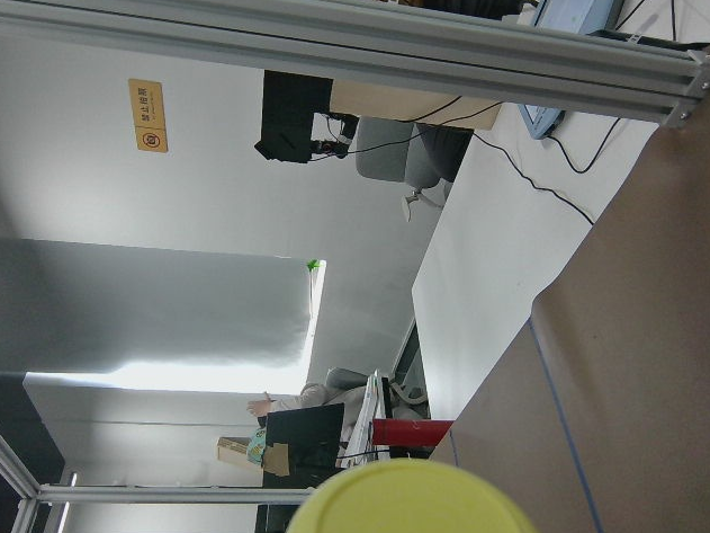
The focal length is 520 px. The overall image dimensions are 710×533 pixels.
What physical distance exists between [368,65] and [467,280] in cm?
94.6

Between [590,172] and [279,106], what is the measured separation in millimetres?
682

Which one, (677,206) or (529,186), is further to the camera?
(529,186)

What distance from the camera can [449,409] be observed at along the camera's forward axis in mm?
1390

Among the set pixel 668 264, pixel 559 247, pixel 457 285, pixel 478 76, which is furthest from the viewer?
pixel 457 285

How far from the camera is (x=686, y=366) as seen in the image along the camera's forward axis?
499 mm

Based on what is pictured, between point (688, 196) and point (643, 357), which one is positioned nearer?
point (688, 196)

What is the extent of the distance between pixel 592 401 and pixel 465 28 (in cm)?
46.4

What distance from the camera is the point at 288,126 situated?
4.022ft

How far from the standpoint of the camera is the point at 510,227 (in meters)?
1.119

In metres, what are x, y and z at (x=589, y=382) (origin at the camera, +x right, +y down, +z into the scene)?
(0.291, 0.144, 0.647)

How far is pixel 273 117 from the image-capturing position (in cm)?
120.6

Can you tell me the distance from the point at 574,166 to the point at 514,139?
0.843 feet

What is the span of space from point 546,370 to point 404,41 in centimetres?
51.3

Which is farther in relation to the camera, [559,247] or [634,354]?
[559,247]

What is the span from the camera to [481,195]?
4.232ft

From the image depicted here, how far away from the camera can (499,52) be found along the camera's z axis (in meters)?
0.450

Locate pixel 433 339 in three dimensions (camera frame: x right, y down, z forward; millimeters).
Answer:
(236, 219, 1557)

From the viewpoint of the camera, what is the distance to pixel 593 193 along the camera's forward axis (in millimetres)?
838

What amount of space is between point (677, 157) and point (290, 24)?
402 mm

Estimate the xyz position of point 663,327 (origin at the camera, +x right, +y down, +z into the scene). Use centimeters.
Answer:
(31.6, 6.2, 53.2)

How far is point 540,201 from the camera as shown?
1003mm

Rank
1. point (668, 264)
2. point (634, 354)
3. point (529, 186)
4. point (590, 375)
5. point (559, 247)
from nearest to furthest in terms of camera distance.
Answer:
point (668, 264)
point (634, 354)
point (590, 375)
point (559, 247)
point (529, 186)
